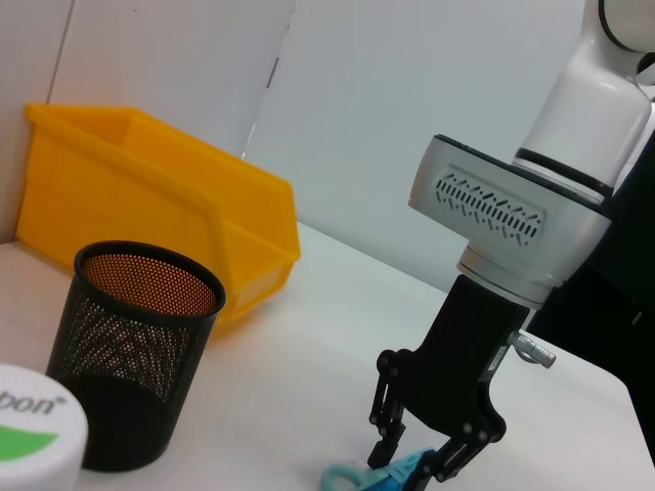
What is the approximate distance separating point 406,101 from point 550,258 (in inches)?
21.68

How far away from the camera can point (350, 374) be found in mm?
545

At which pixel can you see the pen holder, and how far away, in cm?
(132, 354), 32.5 cm

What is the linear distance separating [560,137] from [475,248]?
74mm

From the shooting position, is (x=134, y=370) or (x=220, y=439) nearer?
(x=134, y=370)

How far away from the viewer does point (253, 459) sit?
39.9 cm

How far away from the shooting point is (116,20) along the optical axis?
1.765 ft

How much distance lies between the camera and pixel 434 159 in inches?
13.57

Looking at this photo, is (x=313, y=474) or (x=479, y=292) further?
(x=313, y=474)

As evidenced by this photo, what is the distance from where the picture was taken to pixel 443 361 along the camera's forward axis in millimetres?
358

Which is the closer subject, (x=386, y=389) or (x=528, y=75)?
(x=386, y=389)

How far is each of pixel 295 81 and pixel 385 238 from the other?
0.831 ft

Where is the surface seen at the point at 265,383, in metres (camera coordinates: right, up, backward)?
(-0.043, -0.105, -0.484)

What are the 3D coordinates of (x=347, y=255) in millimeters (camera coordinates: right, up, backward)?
(37, -10, -841)

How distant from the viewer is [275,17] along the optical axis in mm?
801

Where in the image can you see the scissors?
[378,479]

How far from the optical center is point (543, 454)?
1.790 feet

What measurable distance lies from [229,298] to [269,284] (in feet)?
0.28

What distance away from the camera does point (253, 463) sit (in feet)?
1.30
